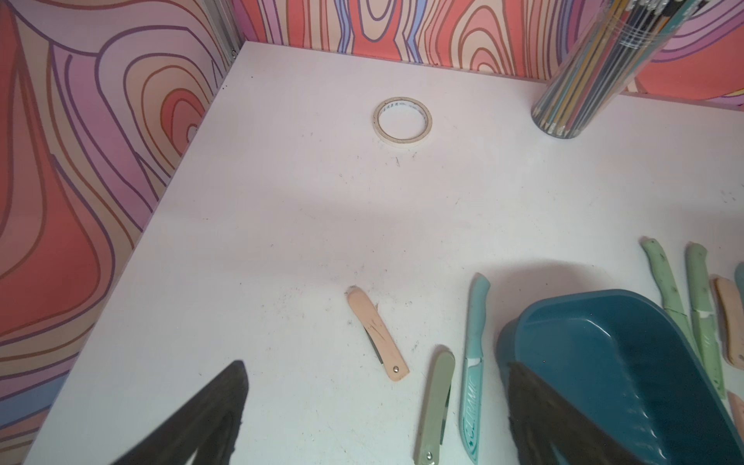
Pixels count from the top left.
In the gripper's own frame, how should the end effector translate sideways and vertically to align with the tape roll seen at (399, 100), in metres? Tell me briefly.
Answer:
The gripper should go 0.042 metres right and 0.070 metres up.
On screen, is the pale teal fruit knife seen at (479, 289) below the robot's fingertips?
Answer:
No.
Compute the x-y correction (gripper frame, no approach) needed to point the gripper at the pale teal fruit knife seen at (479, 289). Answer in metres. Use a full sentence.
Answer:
It's 0.123 metres right and 0.107 metres down in the gripper's frame.
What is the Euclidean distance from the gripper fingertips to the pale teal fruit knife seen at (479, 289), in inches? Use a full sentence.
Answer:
The gap between the jaw tips and the pale teal fruit knife seen at (479, 289) is about 9.4 inches.
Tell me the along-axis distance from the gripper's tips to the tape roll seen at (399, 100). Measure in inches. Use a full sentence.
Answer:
The axial distance from the jaws to the tape roll seen at (399, 100) is 15.6 inches.
